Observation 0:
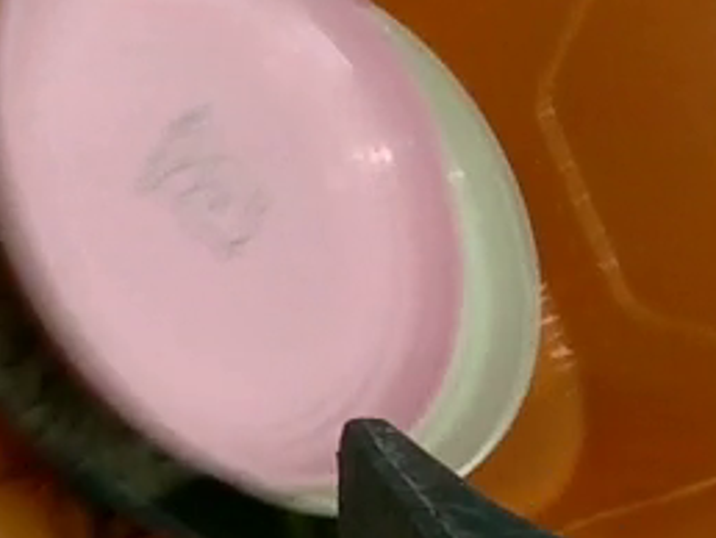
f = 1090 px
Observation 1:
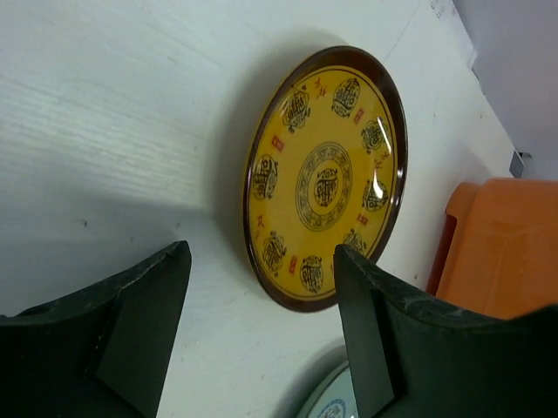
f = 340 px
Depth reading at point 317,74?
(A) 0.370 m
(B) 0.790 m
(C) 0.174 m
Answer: (C)
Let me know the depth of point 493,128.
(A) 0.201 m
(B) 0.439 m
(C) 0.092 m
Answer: (B)
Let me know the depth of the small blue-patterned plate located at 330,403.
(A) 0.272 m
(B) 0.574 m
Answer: (A)
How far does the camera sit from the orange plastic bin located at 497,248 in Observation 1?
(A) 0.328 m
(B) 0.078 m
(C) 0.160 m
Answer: (A)
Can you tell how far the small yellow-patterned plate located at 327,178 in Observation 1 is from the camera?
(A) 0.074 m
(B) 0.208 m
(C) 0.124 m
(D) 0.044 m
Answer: (B)
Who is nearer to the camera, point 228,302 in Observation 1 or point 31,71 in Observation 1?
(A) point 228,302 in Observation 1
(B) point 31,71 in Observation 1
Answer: (B)
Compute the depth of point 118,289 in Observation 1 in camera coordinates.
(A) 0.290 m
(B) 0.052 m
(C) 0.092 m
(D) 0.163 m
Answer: (C)
